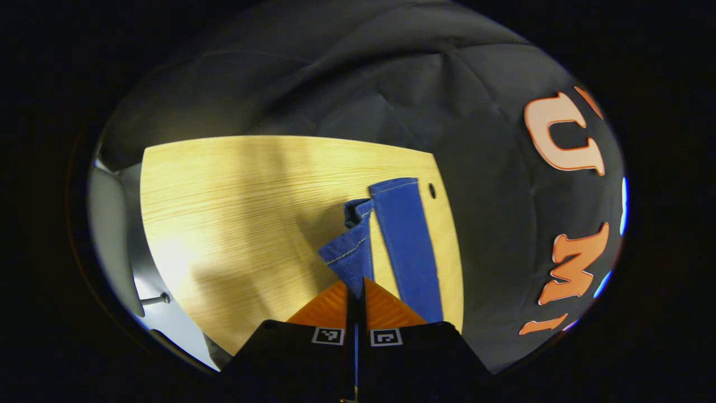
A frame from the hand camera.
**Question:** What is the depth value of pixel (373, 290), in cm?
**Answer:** Maybe 11.7 centimeters.

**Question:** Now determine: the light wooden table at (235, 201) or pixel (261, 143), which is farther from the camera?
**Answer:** I think pixel (261, 143).

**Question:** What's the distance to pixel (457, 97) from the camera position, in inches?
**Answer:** It's 19.0 inches away.

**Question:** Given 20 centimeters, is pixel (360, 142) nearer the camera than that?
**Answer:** No

